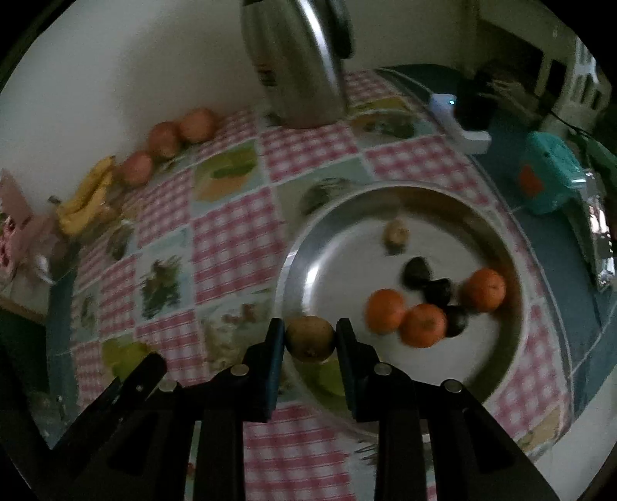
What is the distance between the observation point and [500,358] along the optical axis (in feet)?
0.469

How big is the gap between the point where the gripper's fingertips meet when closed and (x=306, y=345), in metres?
0.020

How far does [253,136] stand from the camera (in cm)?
33.4

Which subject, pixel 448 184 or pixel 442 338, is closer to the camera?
pixel 442 338

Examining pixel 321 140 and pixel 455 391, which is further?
pixel 321 140

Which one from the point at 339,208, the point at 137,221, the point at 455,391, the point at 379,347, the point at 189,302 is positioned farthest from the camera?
the point at 137,221

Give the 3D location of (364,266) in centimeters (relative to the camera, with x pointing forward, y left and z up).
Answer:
(22.2, -5.4, -0.2)

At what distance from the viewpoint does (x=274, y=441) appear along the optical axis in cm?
17.9

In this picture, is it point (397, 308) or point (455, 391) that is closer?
point (455, 391)

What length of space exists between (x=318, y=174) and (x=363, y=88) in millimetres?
229

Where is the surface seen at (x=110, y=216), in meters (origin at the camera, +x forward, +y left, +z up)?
(0.357, 0.409, 0.100)

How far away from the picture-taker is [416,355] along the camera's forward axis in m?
0.182

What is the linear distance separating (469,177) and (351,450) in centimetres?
32.3

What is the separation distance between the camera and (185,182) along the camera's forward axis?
33.2 cm

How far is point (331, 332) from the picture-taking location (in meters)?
0.116

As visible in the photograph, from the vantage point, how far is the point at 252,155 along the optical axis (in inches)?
12.36

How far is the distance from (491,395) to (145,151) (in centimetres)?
62.3

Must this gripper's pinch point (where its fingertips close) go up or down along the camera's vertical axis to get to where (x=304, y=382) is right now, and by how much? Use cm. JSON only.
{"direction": "down", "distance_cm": 5.7}

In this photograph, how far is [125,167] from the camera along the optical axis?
334mm

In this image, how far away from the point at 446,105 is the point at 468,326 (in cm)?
30.1

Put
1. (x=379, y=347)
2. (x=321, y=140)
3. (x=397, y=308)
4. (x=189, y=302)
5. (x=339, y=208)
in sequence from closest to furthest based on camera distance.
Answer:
(x=397, y=308), (x=379, y=347), (x=339, y=208), (x=189, y=302), (x=321, y=140)

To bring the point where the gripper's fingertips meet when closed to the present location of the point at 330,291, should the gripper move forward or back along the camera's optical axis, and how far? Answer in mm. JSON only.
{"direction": "forward", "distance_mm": 91}

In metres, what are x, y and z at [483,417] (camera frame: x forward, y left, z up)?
(0.046, -0.055, -0.048)

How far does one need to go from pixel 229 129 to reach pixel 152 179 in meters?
0.184

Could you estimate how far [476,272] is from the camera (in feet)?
0.558

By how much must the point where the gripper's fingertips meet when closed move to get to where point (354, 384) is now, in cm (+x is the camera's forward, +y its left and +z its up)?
(-5.7, -1.5, -0.4)

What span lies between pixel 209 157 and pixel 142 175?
16.1cm
